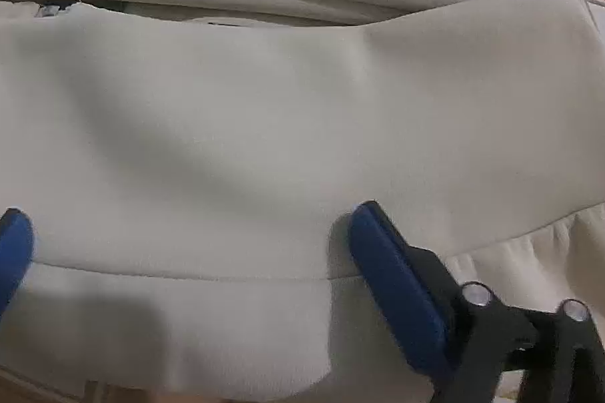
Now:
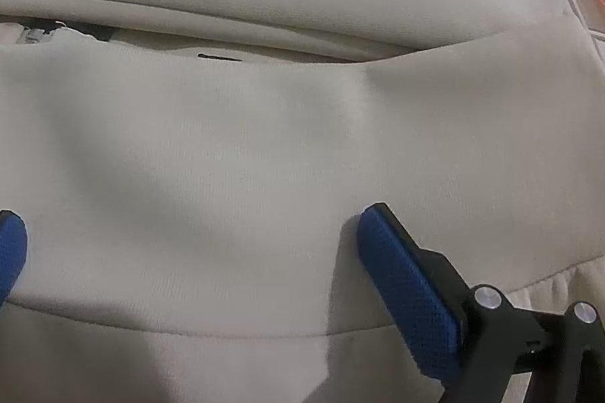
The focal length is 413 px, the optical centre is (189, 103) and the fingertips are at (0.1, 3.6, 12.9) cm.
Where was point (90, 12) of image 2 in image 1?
out of view
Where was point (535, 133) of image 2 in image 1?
[530, 89]
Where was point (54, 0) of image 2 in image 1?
out of view
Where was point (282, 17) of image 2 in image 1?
out of view
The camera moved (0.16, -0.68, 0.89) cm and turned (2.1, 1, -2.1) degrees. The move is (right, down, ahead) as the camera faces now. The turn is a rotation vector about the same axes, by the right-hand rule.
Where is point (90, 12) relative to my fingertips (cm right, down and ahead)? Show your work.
Same point in image 1: out of view, so can't triangulate
Depth ~ 15.1 cm
Right of the camera ~ -3.8 cm
Down from the camera ~ -3.4 cm
From the fingertips = (right, down, depth) - fingertips = (-3.8, -3.4, 15.1) - (0.1, 3.6, 12.9) = (-3.9, -7.0, 2.2) cm
If I closed now, would that point be between the fingertips? no
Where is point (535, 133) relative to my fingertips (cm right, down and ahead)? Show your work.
Same point in image 1: (530, 89)
Lens distortion: too large to triangulate
Depth ~ 9.8 cm
Right of the camera ~ 11.2 cm
Down from the camera ~ 1.0 cm
From the fingertips = (right, down, depth) - fingertips = (11.2, 1.0, 9.8) - (0.1, 3.6, 12.9) = (11.1, -2.6, -3.1) cm
If I closed now, would that point be between the fingertips? no
